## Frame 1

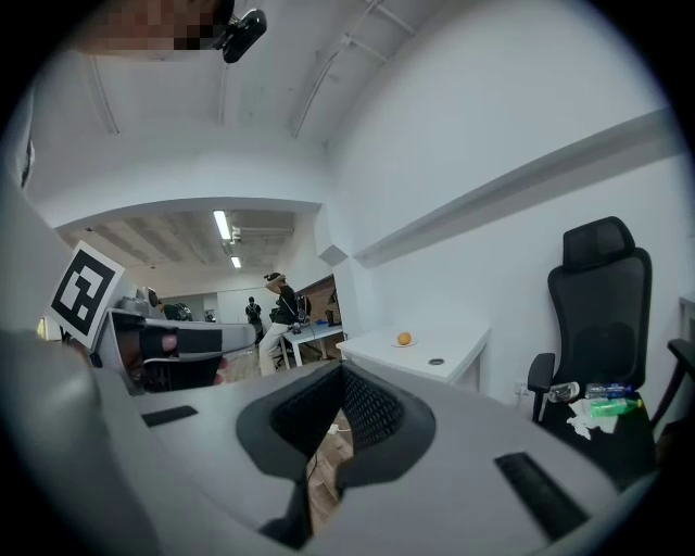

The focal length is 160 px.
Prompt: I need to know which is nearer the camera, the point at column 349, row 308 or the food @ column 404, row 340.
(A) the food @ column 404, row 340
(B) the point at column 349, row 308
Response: A

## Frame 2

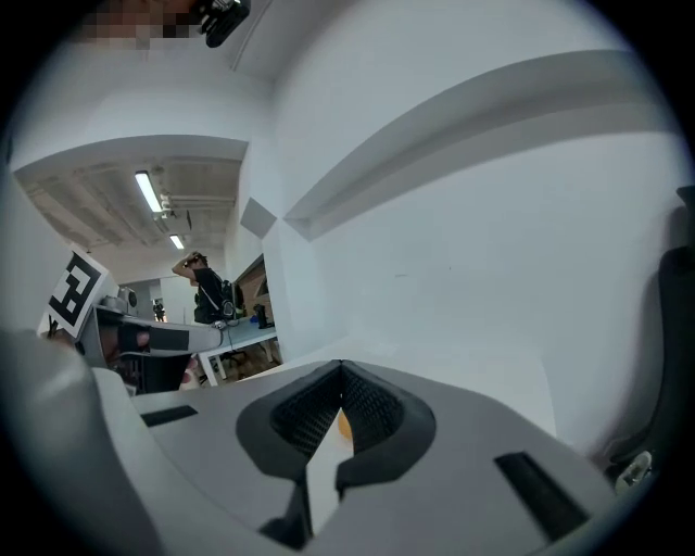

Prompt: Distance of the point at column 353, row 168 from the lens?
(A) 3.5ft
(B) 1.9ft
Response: B

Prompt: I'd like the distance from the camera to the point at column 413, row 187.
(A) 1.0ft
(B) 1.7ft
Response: B

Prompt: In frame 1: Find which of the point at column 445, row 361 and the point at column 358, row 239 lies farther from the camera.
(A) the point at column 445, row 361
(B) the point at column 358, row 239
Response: B

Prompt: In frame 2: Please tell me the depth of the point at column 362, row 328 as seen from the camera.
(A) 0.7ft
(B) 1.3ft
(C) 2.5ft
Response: C

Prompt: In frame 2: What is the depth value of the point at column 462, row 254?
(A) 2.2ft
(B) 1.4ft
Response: B

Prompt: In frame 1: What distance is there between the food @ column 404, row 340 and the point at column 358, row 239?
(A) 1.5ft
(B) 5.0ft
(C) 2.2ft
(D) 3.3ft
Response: D

